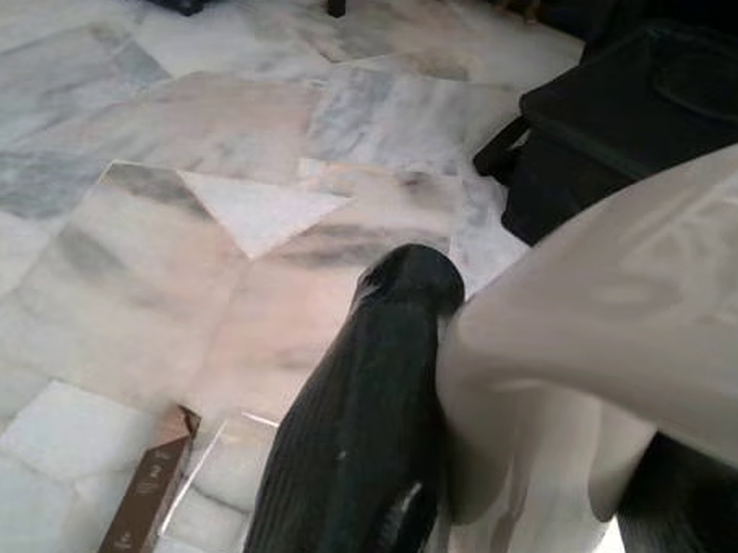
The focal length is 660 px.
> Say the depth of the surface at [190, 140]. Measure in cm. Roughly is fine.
About 124 centimetres
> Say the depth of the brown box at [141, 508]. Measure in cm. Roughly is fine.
About 76 centimetres
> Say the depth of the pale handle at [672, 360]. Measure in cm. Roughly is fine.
About 8 centimetres
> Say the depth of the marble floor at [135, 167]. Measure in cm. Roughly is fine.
About 118 centimetres
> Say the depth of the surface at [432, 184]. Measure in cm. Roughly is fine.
About 120 centimetres
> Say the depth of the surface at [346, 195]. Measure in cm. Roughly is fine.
About 116 centimetres
